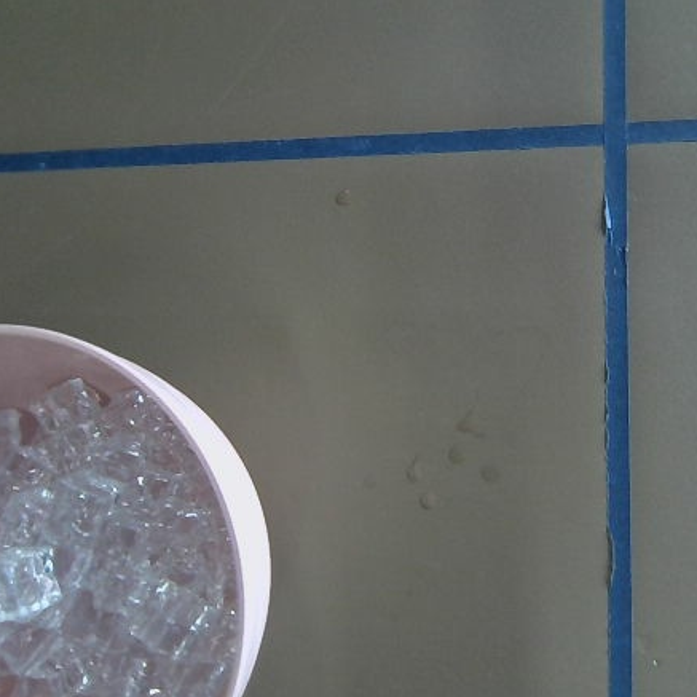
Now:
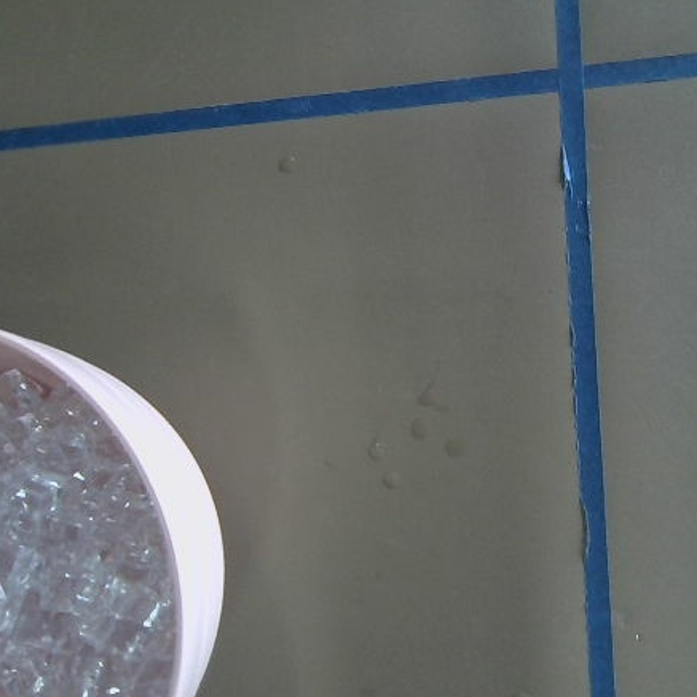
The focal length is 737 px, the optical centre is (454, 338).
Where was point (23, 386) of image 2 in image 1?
[84, 394]
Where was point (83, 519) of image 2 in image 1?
[139, 524]
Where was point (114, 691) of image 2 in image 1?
[154, 692]
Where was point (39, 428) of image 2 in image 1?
[98, 435]
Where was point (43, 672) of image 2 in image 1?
[89, 670]
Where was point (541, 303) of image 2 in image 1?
[578, 341]
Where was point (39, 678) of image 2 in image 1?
[84, 676]
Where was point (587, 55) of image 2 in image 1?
[631, 113]
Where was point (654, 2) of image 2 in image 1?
[696, 68]
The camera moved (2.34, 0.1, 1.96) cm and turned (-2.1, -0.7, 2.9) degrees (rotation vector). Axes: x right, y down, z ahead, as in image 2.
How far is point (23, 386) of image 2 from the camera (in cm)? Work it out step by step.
In image 1: (84, 394)
Lens distortion: small
Corrected for the turn = (84, 394) rotated by (2.1, 0.7, -2.9) degrees = (99, 385)
Disparity in x = 99 - 23 = 76 px
Pixels from centre = 99 - 454 = -355 px
Depth = (focal length * move right - pixels from centre * move ahead) / disparity = (737 * 2.34 - (-355) * 1.96) / 76 = (1724.58 - (-695.8)) / 76 = 2420.38 / 76 = 31.8 cm
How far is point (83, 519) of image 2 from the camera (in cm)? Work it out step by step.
In image 1: (139, 524)
Lens distortion: small
Corrected for the turn = (139, 524) rotated by (2.1, 0.7, -2.9) degrees = (161, 510)
Disparity in x = 161 - 83 = 78 px
Pixels from centre = 161 - 454 = -293 px
Depth = (focal length * move right - pixels from centre * move ahead) / disparity = (737 * 2.34 - (-293) * 1.96) / 78 = (1724.58 - (-574.28)) / 78 = 2298.86 / 78 = 29.5 cm
